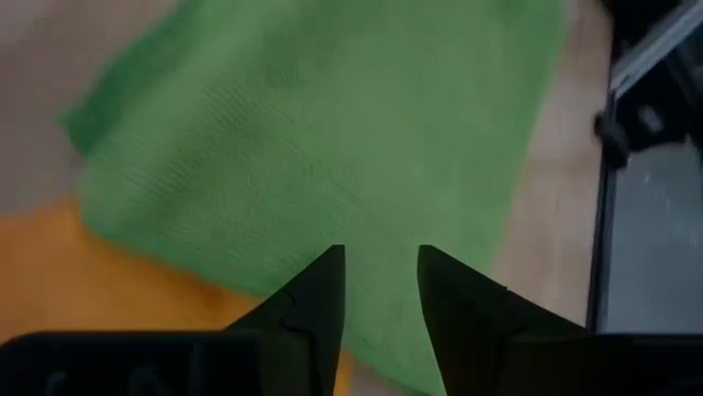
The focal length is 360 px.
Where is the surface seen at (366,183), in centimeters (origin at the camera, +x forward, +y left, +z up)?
(16.9, -0.6, 0.9)

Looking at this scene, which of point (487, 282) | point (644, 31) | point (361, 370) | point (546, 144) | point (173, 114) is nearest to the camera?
point (487, 282)

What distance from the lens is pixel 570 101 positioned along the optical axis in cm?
30.9

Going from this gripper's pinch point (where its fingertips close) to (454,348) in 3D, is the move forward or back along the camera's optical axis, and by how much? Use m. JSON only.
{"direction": "back", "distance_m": 0.032}

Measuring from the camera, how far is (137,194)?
0.115 m

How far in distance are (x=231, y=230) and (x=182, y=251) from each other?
0.018 metres

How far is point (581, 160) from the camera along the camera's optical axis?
302 millimetres

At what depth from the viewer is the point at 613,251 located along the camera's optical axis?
0.304 m

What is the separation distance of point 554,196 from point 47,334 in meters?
0.293

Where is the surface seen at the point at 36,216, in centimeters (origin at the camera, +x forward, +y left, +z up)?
(10.0, 9.1, -0.4)

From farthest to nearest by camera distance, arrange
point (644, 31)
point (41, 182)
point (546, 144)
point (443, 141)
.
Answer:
1. point (644, 31)
2. point (546, 144)
3. point (443, 141)
4. point (41, 182)

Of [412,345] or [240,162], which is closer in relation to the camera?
[240,162]

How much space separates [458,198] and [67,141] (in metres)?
0.177

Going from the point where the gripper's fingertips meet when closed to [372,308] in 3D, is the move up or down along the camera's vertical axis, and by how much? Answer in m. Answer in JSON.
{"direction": "down", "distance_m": 0.028}

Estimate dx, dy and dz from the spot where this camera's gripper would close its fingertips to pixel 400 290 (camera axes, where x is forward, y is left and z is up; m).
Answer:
(0.059, -0.012, -0.023)

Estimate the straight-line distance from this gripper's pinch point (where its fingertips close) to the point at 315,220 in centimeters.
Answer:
5.0

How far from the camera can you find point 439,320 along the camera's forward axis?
0.280ft

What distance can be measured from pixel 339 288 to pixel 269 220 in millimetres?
63

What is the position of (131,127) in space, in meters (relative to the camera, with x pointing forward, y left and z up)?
(0.118, 0.075, 0.025)

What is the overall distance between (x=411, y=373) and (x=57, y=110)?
168 mm

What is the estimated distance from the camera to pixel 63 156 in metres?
0.106

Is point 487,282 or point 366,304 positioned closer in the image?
point 487,282

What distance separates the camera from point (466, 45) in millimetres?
236

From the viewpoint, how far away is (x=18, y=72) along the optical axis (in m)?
0.104

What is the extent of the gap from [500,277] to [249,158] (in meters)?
0.161

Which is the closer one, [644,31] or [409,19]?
[409,19]

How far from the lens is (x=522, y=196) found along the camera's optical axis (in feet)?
0.790
